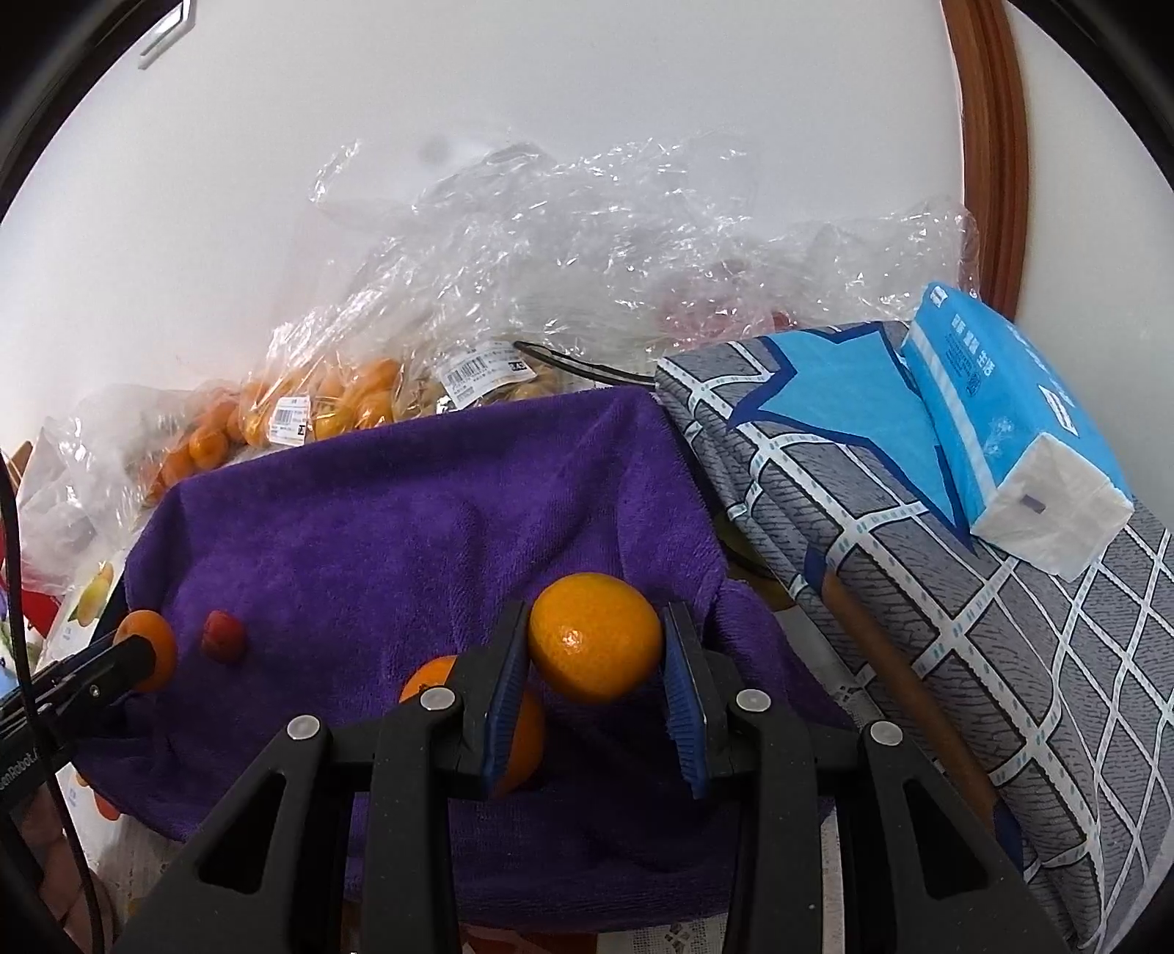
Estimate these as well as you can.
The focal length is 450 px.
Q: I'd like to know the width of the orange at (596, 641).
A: Probably around 3.1 cm.
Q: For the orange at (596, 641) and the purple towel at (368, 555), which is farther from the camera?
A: The purple towel, by depth.
